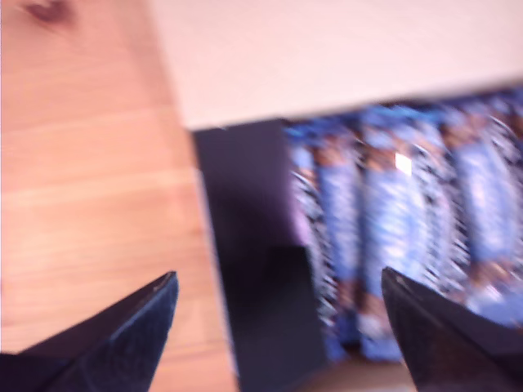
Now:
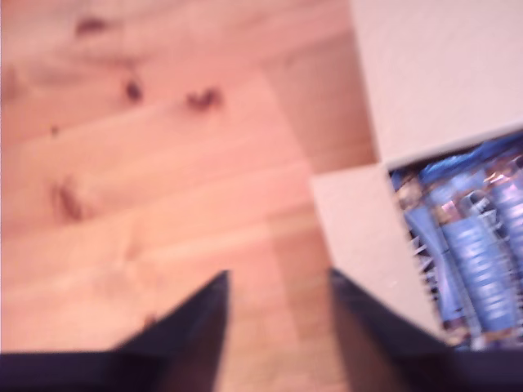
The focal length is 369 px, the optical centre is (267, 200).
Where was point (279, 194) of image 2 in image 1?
[135, 145]
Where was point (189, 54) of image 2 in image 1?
out of view
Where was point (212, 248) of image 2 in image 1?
[51, 200]
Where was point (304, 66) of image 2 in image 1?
out of view
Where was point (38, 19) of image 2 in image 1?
out of view
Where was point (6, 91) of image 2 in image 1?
out of view
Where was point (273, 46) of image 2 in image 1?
out of view
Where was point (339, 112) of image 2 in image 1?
hidden
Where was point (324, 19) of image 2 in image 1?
out of view
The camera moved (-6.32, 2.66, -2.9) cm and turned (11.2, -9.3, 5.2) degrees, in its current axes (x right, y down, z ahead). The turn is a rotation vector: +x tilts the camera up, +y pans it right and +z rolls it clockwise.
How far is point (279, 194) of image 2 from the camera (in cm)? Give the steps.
Match in image 1: (135, 145)
Lens distortion: small
With the camera's turn undone = (135, 145) rotated by (-11.2, 9.3, -5.2) degrees = (199, 227)
Parallax in x = 199 - 279 = -80 px
Pixels from centre = 199 - 267 = -68 px
Depth = (focal length × move right - pixels from centre × move ahead) / parallax = (369 × (-6.32) - (-68) × (-2.9)) / (-80) = (-2332.08 - 197.2) / (-80) = -2529.28 / (-80) = 31.6 cm
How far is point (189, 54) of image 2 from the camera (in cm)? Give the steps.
Match in image 1: out of view, so can't triangulate
Depth ≈ 35.6 cm
